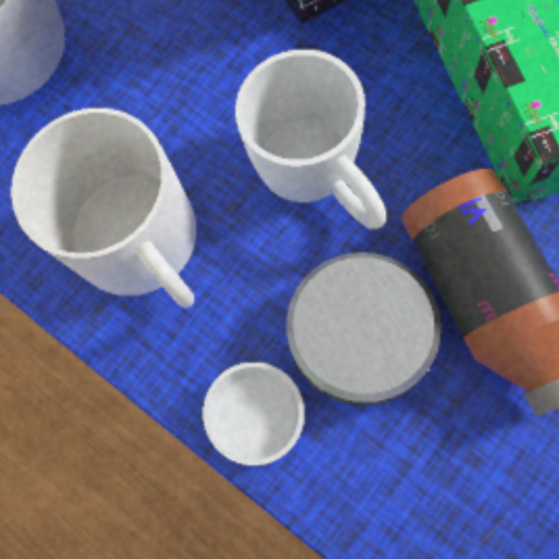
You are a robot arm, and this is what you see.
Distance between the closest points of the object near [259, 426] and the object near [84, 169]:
1.7 inches
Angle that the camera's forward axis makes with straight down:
15 deg
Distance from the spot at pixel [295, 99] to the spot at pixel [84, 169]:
5.5 inches
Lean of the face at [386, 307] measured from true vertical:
90 deg
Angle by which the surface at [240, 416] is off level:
0 deg
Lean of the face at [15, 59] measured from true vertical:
4 deg
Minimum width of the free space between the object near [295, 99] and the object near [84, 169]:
1.7 inches
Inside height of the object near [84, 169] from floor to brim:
3.3 inches
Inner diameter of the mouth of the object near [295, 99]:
2.6 inches
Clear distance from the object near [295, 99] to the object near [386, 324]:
0.6 inches
